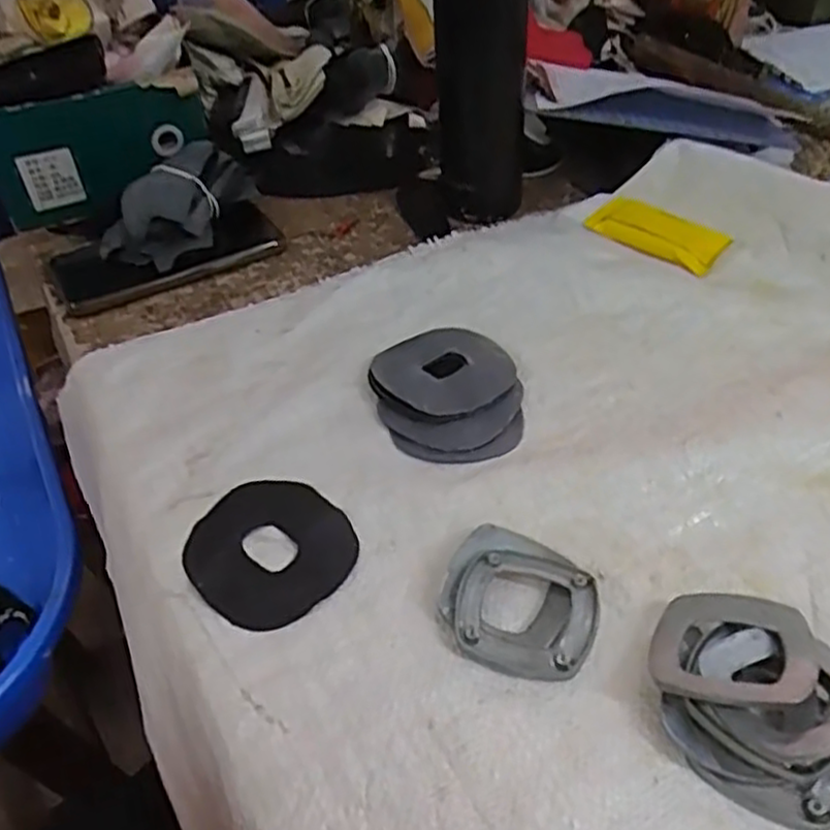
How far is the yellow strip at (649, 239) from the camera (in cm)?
55.5
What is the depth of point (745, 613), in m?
0.302
